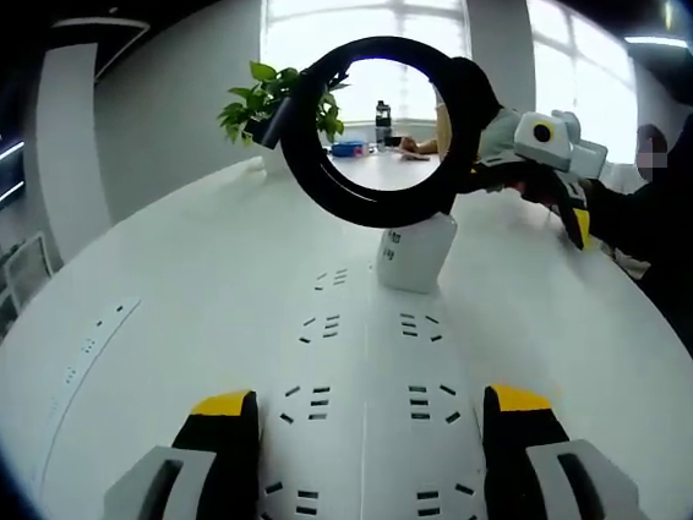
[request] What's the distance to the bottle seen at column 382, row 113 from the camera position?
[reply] ~40.0 inches
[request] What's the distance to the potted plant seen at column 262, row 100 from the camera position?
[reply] ~23.9 inches
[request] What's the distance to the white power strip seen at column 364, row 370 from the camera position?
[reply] ~3.9 inches
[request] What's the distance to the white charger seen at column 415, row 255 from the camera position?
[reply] ~5.4 inches
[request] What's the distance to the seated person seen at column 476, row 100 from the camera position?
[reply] ~3.3 inches
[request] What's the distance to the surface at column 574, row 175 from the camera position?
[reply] ~8.2 inches
